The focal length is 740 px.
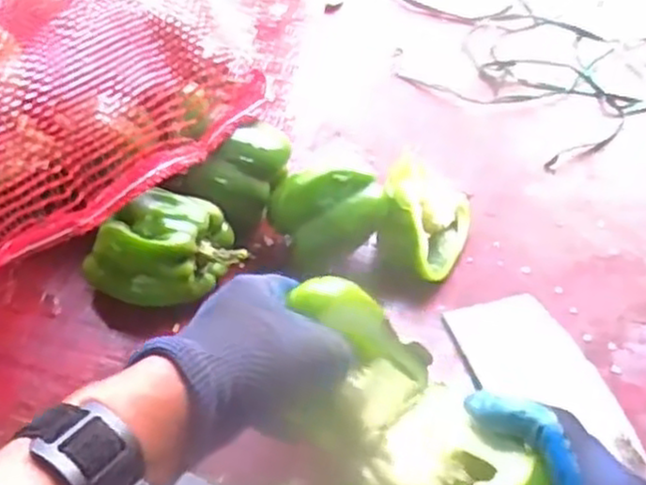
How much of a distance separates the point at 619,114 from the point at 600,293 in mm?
214

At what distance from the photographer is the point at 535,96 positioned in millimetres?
720

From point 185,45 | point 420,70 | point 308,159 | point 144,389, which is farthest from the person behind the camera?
point 420,70

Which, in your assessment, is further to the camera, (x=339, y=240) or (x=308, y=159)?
(x=308, y=159)

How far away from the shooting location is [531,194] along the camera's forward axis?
2.117 feet

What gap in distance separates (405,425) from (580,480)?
122mm

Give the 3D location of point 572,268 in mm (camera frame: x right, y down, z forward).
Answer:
(191, 19, 592)

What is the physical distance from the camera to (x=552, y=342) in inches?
21.66

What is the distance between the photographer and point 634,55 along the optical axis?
0.758 meters

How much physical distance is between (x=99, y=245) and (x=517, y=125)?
0.397 m

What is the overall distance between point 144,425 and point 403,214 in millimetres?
293

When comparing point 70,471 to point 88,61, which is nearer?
point 70,471

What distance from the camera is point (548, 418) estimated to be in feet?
1.250

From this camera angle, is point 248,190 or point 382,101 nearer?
point 248,190

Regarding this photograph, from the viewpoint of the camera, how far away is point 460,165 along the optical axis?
0.668 meters

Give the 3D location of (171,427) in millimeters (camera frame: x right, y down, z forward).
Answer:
(-67, 81, 322)

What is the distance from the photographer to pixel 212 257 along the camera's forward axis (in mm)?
539

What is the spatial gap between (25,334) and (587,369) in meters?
0.406

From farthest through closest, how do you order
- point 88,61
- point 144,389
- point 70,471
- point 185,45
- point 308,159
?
point 308,159 → point 185,45 → point 88,61 → point 144,389 → point 70,471

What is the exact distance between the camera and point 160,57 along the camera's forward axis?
21.36 inches

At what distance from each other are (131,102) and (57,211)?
0.097 m

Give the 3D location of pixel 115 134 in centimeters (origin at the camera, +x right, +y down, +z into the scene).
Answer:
(-14.5, -7.5, 50.0)

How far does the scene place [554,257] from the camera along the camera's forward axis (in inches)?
23.59
